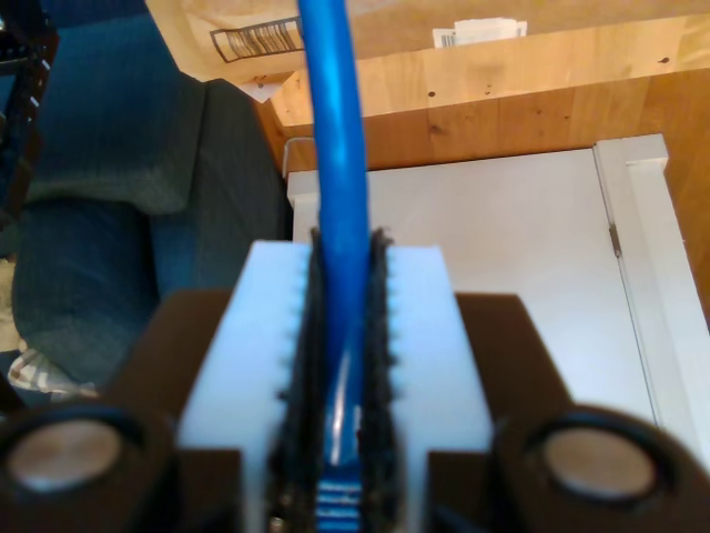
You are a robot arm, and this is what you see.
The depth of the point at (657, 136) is 2.111 m.
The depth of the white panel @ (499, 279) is 1.963 m.
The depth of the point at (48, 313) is 1.045 m.
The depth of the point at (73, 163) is 1.140 m.
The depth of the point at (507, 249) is 2.012 m.
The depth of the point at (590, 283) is 1.915 m.
